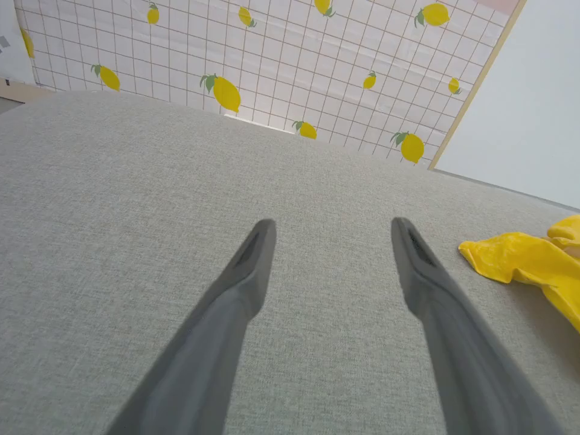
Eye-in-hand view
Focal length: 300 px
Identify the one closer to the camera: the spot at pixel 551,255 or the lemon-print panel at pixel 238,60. The spot at pixel 551,255.
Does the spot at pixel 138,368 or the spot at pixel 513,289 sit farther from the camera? The spot at pixel 513,289.
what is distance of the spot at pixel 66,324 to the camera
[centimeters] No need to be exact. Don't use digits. Seventeen centimetres.
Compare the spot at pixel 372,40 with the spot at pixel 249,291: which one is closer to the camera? The spot at pixel 249,291.
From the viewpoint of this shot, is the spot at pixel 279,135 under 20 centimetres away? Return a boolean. False
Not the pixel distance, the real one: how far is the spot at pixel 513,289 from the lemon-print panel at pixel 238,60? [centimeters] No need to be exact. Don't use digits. Eighty-three centimetres.
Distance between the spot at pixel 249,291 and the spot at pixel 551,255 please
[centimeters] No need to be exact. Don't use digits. Twenty-seven centimetres.
